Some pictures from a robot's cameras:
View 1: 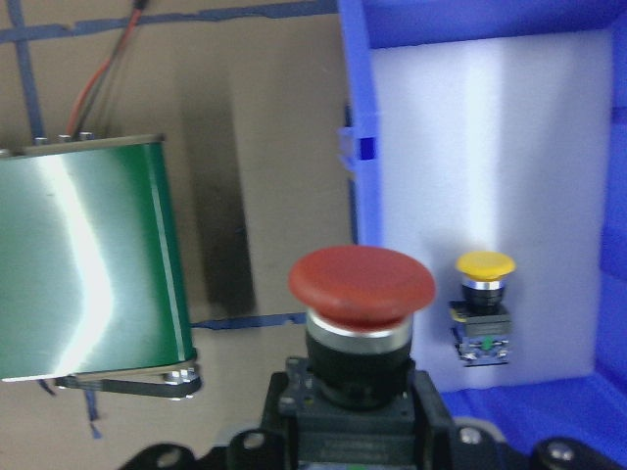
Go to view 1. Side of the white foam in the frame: right.
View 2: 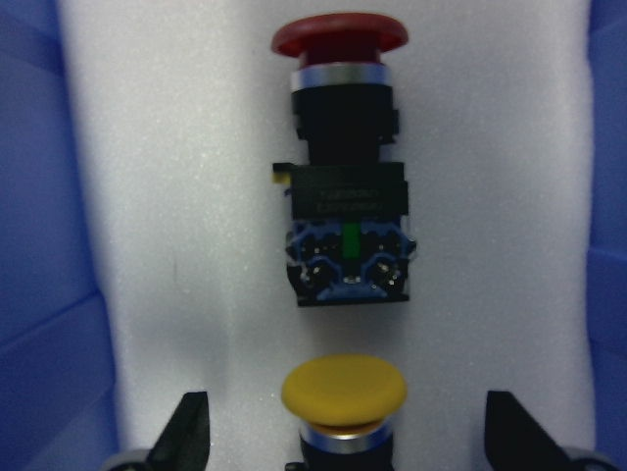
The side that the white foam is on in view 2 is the left.
